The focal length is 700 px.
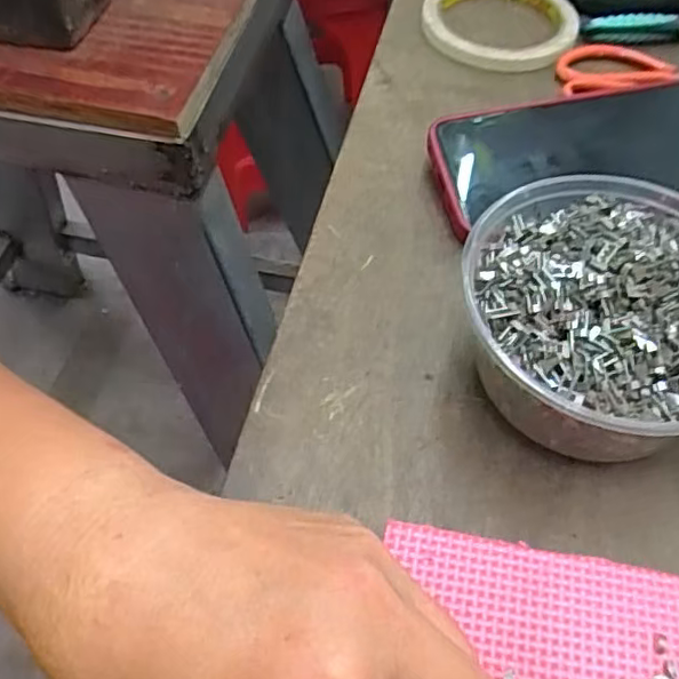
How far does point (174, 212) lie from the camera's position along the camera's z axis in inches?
20.53

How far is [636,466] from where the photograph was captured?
0.268 meters

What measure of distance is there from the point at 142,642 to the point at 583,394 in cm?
14.8

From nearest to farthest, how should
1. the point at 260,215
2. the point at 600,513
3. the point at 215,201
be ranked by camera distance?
the point at 600,513 → the point at 215,201 → the point at 260,215

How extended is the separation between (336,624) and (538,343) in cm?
12.6

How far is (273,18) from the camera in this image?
625 millimetres

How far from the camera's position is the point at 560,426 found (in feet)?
0.794

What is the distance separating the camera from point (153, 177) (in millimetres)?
501

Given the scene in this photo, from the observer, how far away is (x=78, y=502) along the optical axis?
0.589ft

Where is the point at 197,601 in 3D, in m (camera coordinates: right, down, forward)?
(-0.031, 0.058, 0.155)

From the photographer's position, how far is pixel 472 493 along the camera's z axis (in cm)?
26.5

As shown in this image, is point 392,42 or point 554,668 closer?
point 554,668

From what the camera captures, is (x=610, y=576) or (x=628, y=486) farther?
(x=628, y=486)

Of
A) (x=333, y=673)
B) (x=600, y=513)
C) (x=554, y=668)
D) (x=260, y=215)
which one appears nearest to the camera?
(x=333, y=673)

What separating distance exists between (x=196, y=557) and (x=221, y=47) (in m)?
0.429

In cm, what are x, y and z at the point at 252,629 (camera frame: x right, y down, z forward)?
(-1.9, 6.2, 14.9)

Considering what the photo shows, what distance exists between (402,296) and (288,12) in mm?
450

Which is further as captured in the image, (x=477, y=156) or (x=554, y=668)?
(x=477, y=156)

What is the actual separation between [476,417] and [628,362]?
7.3 centimetres

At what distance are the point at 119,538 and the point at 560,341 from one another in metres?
0.150

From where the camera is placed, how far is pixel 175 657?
14.9 cm

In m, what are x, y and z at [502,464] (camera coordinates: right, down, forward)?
(0.065, 0.050, 0.272)

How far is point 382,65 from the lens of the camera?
16.75 inches
